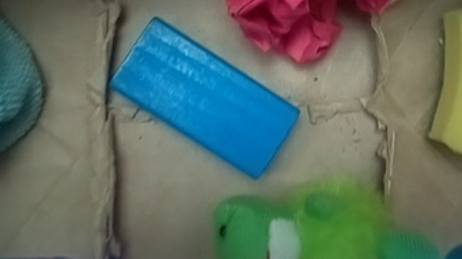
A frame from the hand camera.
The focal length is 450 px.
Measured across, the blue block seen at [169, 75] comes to 2.9 cm.
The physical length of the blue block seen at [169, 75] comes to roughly 6.2 cm.
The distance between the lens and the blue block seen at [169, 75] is 15.8 cm.
